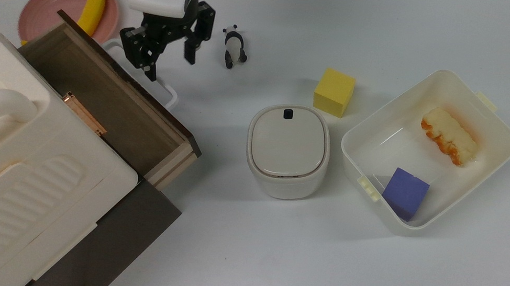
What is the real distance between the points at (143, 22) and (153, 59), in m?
0.063
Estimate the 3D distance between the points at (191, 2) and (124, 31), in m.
0.102
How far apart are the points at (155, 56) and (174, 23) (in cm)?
8.1
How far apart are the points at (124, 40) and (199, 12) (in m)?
0.113
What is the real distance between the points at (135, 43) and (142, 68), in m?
0.081
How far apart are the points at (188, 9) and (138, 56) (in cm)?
10.4
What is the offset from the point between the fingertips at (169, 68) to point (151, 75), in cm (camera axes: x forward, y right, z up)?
-3.5, -1.6, -1.4
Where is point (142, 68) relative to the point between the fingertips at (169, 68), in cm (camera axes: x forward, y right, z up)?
-3.8, -2.9, -0.4
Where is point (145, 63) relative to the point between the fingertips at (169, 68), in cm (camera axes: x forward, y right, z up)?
-5.9, -1.7, 0.2
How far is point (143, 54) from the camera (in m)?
0.682
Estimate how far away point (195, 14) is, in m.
0.646
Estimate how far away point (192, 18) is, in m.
0.642
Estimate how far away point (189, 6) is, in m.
0.621
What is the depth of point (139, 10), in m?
0.546
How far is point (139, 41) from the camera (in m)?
0.644
